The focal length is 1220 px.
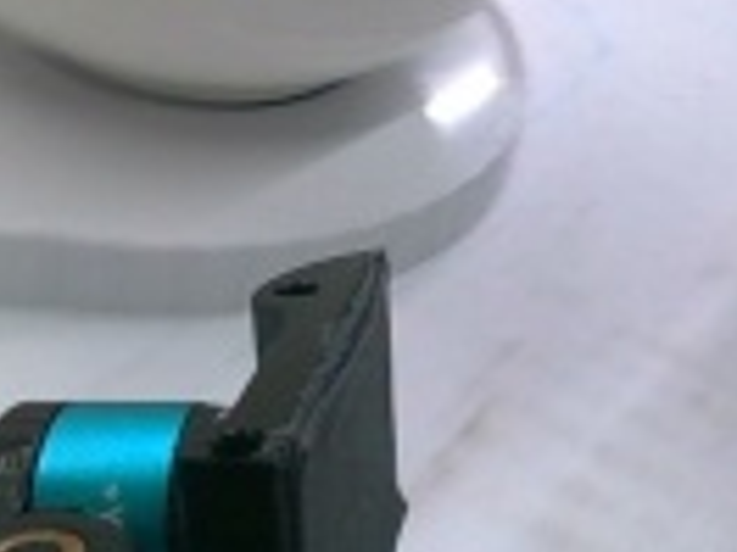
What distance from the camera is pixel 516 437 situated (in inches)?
8.23

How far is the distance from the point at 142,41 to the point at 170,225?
0.031m

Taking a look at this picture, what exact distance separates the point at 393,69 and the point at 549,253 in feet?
0.178

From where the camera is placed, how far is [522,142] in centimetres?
28.4

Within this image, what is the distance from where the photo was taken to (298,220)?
0.732ft

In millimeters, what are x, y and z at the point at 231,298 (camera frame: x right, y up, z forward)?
(-23, -4, 216)

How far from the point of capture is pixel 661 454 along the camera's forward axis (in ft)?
0.697

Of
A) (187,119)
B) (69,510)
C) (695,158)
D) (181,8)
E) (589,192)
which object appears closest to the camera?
(69,510)

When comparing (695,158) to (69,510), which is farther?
(695,158)

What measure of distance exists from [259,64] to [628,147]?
110 mm

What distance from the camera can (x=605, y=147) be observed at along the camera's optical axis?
11.45 inches

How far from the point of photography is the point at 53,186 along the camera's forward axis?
0.699 feet

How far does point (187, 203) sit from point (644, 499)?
9.4 cm

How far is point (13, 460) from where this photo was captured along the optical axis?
0.283 feet

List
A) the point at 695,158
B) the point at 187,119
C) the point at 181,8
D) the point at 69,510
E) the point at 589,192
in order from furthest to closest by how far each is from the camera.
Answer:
1. the point at 695,158
2. the point at 589,192
3. the point at 187,119
4. the point at 181,8
5. the point at 69,510

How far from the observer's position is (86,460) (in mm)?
85

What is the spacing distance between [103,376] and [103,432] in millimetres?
117

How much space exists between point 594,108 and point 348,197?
98mm

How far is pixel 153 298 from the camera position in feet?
0.698

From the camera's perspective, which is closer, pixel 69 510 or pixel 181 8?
pixel 69 510

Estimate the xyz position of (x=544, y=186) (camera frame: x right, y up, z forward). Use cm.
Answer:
(4.0, 2.0, 27.3)

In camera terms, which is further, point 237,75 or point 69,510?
point 237,75

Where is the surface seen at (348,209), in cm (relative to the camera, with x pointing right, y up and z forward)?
(-0.3, 1.2, 23.0)
